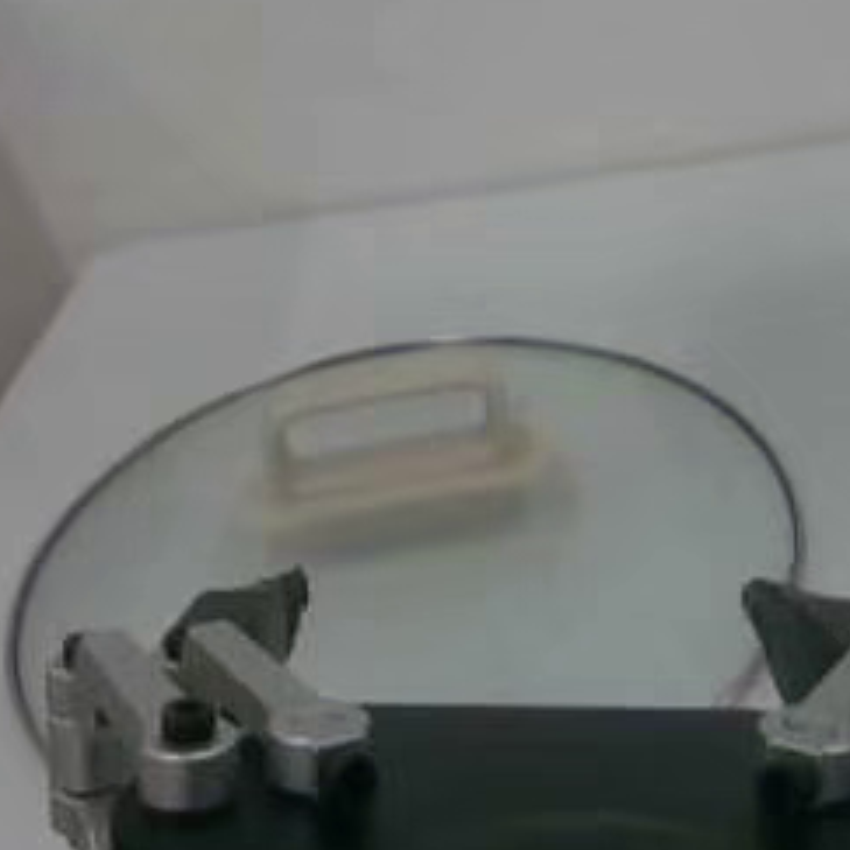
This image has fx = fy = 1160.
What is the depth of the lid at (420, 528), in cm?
43.9
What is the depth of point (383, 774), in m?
0.145
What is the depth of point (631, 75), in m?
0.701
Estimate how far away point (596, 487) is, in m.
0.434
